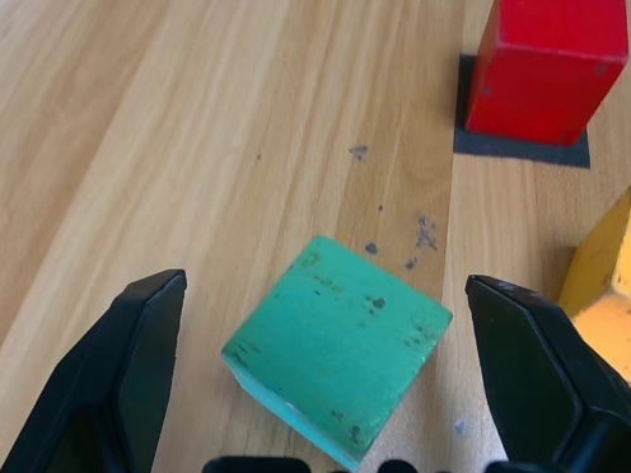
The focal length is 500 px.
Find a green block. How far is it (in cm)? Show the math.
Location: (337, 343)
Edge pixels: (261, 302), (405, 393)
Size in pixels = √((405 - 261)² + (393 - 302)²) = 170 px
Actual size ≈ 4.0 cm
Distance from the camera = focal length × actual size / size in pixels = 500 × 4.0 / 170 = 11.8 cm
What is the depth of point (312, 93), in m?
0.212
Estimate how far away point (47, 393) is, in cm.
7.6
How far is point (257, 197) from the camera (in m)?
0.188
